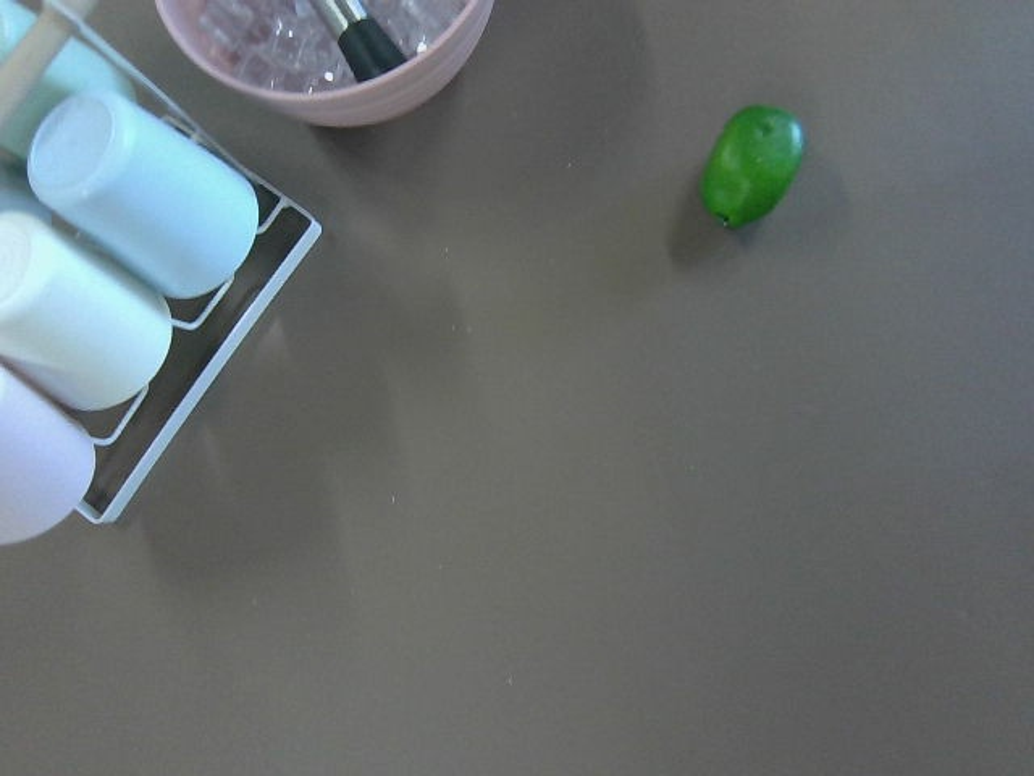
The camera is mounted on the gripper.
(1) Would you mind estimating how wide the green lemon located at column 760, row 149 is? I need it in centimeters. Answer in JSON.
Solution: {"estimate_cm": 4.6}
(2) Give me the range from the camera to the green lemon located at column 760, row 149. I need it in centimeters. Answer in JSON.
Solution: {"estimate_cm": 41.3}
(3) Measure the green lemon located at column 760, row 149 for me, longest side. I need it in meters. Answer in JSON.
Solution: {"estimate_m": 0.069}
